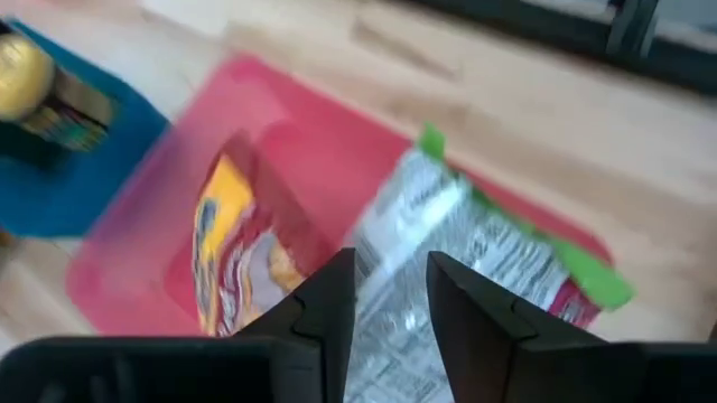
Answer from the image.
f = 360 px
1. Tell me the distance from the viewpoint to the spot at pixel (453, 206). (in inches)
6.1 in
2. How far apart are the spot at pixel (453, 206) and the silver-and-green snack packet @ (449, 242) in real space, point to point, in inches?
0.6 in
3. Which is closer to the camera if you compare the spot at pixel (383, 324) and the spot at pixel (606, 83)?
the spot at pixel (383, 324)
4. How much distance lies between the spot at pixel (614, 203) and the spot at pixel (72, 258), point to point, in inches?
16.3 in
